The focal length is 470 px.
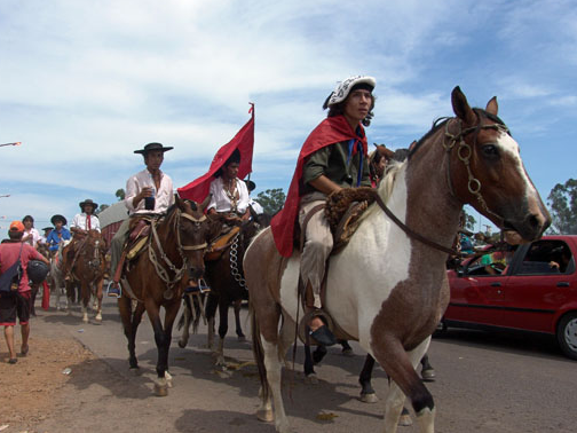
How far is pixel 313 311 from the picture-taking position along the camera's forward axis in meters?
3.59

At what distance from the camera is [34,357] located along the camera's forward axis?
24.7ft

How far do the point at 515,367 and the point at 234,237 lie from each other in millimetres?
4402

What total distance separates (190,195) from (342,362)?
3521 millimetres

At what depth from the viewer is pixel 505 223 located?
2780mm

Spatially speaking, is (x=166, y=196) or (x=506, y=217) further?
(x=166, y=196)

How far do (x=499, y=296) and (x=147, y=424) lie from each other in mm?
6219

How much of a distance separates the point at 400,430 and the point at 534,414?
1.49m

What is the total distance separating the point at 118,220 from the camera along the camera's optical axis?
1901cm

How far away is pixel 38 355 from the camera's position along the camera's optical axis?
303 inches

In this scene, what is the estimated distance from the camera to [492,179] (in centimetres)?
278

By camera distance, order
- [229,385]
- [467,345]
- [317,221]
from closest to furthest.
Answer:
1. [317,221]
2. [229,385]
3. [467,345]

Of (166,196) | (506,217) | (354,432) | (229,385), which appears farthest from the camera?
(166,196)

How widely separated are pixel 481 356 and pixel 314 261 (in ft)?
17.5

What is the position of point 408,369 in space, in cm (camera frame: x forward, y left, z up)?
(288, -72, -93)

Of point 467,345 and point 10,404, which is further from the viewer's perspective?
point 467,345

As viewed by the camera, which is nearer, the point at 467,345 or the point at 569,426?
the point at 569,426

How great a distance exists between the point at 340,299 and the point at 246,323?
6591mm

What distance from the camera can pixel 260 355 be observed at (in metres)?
4.76

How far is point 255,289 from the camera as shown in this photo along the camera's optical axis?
4.58 meters

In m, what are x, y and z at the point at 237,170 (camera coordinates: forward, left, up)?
(7.76, 0.84, 0.76)

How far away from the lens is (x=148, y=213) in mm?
6911

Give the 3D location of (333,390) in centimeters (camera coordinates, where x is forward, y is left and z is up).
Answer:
(583, -56, -214)
